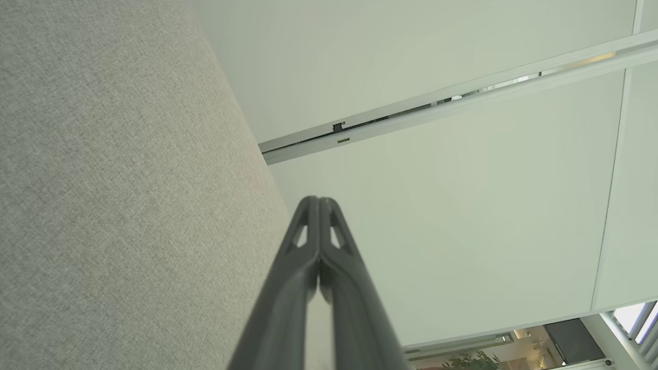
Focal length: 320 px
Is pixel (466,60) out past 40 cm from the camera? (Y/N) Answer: Y
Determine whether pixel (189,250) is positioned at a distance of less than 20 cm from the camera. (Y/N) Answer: N
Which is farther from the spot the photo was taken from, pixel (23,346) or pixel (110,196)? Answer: pixel (110,196)
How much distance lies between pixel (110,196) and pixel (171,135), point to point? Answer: 9.3 cm
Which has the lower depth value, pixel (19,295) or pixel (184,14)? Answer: pixel (19,295)
